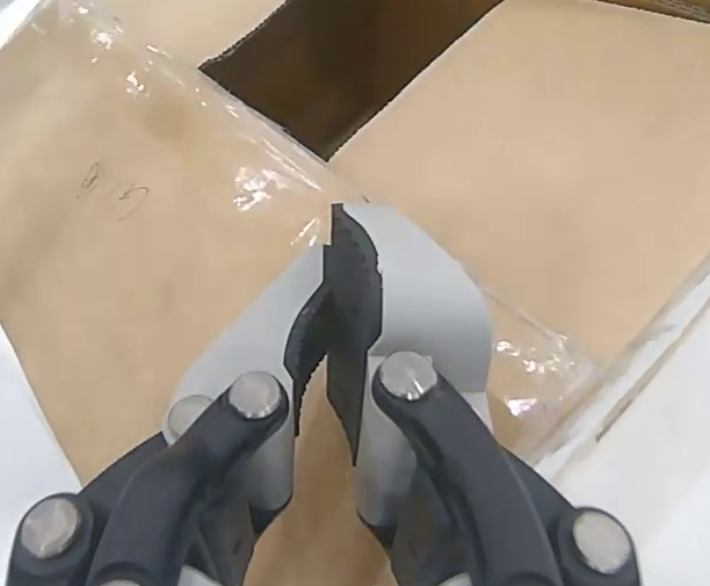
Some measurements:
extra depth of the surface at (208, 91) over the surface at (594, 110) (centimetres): 3.9
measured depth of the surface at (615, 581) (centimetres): 6.8
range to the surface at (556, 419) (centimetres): 13.2
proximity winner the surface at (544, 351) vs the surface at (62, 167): surface at (544, 351)
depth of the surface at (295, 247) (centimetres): 16.2
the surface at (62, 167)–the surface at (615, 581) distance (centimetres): 22.7
